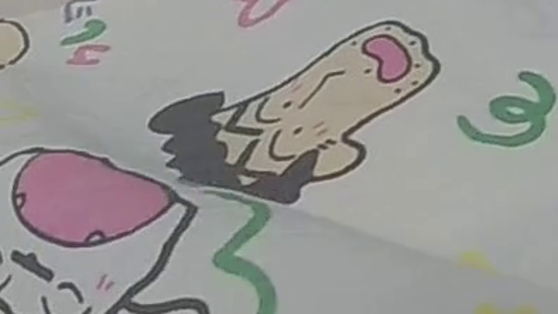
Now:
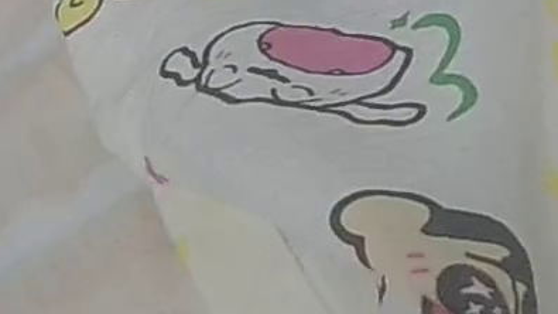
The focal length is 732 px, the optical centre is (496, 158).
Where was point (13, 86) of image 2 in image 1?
out of view
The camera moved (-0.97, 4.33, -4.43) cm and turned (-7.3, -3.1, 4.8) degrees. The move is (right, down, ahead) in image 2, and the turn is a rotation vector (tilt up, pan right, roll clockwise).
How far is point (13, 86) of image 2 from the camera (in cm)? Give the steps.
In image 1: out of view, so can't triangulate
Estimated depth ~ 20.3 cm
